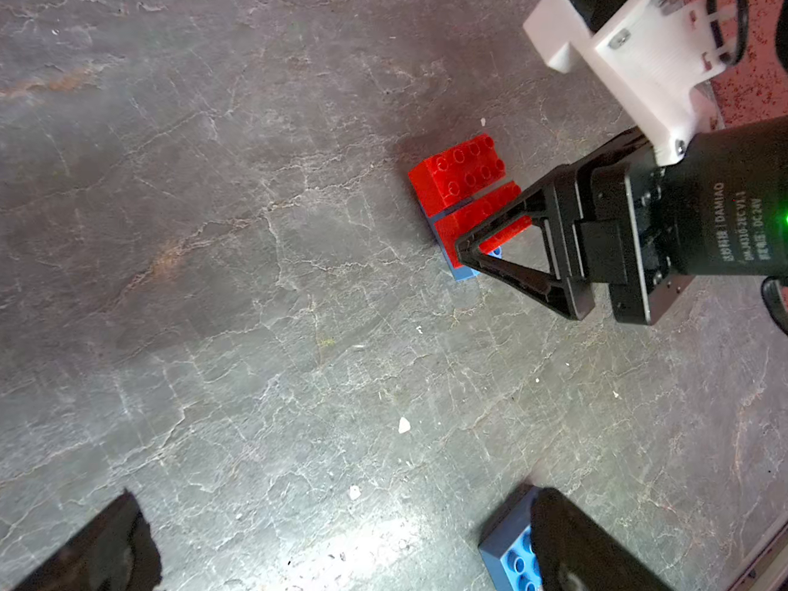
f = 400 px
tool tip to the blue lego brick at (504, 549) along axis - 0.088 metres.
horizontal and vertical TCP correction for the red lego brick at (465, 168) - Right by 0.085 metres, then up by 0.035 metres.
Image-frame vertical shift to point the jaws at the blue lego brick at (504, 549) - Down.
the red lego brick at (465, 168) distance to camera - 0.262 metres.
sideways alignment to the blue lego brick at (504, 549) - Right by 0.104 metres.
